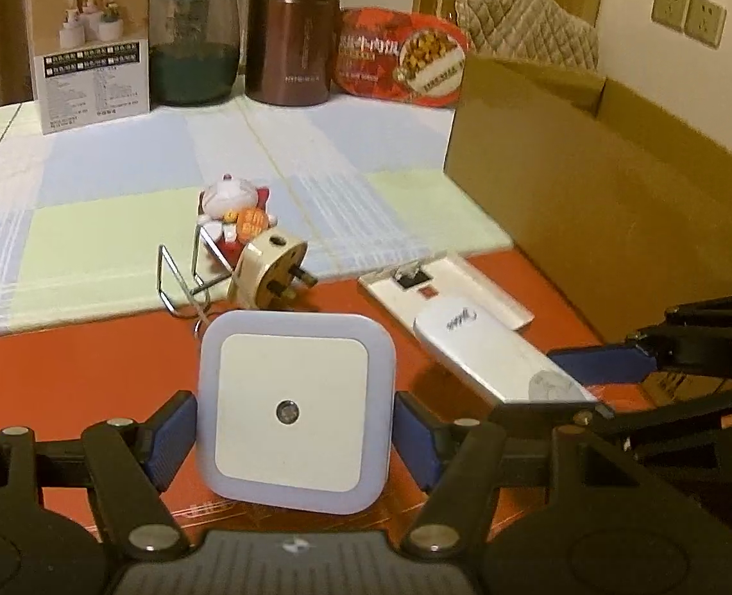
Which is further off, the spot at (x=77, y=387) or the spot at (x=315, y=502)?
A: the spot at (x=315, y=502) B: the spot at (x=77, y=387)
B: the spot at (x=77, y=387)
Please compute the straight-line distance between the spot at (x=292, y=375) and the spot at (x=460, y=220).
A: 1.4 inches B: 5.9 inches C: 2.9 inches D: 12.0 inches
D: 12.0 inches
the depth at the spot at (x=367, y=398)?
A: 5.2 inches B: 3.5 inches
A: 5.2 inches
